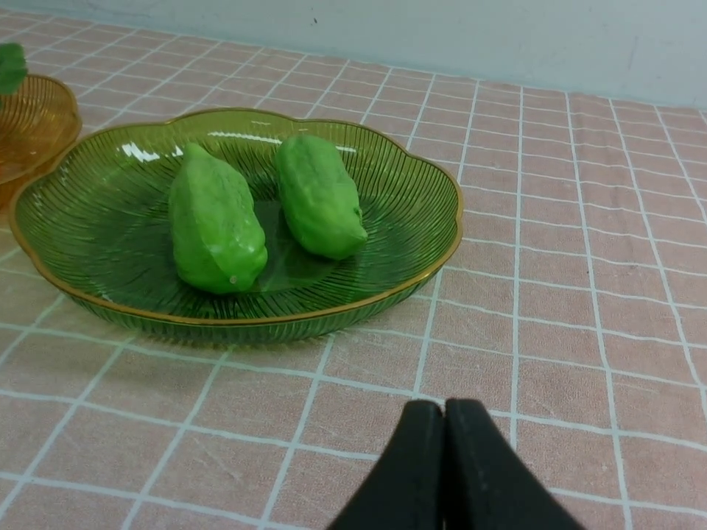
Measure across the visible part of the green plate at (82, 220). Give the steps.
True size ≈ 23.5 cm
Opposite edges: (11, 226), (462, 226)
Apparent size = 462 - 11 = 451 px
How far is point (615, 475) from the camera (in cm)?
29.9
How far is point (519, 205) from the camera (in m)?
0.503
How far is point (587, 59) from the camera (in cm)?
71.4
